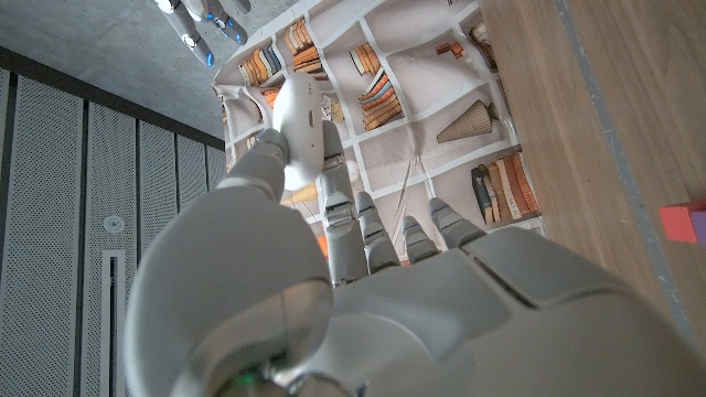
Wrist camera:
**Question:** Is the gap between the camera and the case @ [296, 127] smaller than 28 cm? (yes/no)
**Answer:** Yes

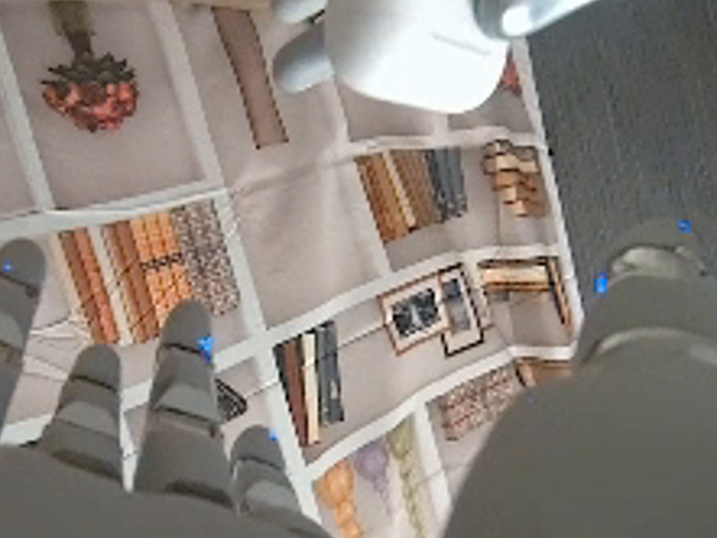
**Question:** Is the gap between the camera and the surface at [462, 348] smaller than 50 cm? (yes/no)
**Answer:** No

